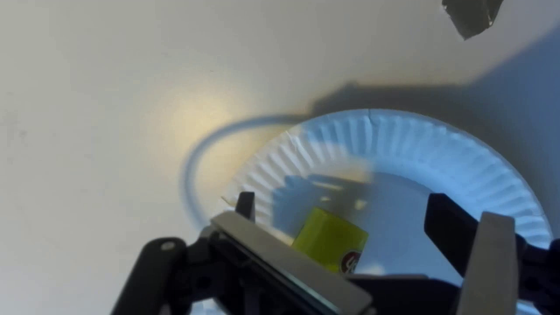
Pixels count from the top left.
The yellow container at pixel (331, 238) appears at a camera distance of 17.8 cm.
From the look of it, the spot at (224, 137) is 21.7 cm from the camera.
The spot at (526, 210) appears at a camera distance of 19.0 cm.
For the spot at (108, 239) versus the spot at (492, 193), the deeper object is the spot at (108, 239).
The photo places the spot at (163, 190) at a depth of 22.3 cm.
